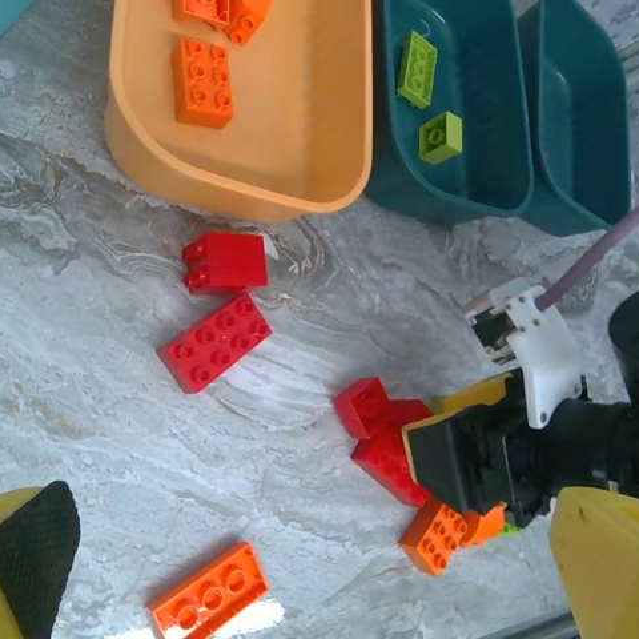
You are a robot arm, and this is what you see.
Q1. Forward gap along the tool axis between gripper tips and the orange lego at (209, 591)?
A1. roughly 5.1 in

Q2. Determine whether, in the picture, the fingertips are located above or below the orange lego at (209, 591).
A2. above

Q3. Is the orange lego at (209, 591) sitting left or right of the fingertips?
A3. left

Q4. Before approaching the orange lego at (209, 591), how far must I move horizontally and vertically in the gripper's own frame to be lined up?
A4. 2.2 in to the left / 7.7 in down

